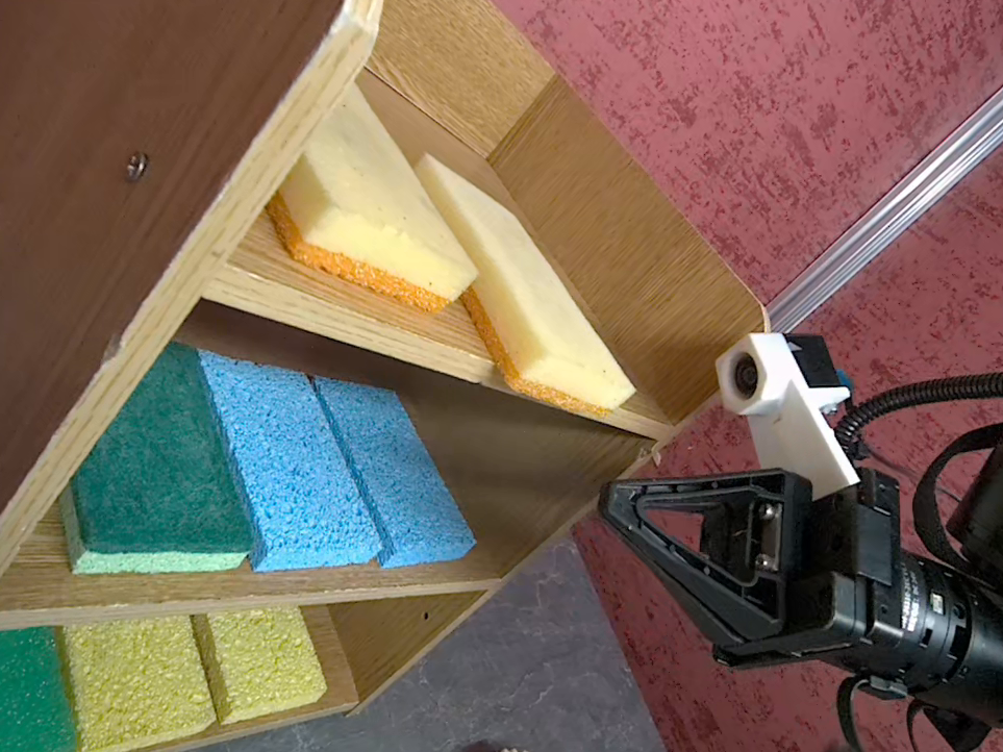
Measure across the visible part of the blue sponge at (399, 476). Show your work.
Actual size ≈ 12.2 cm
Edges: (366, 386), (431, 561)
Size in pixels = √((431 − 366)² + (561 − 386)²) = 187 px
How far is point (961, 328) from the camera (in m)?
0.810
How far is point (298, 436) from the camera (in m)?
0.390
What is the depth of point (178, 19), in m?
0.183
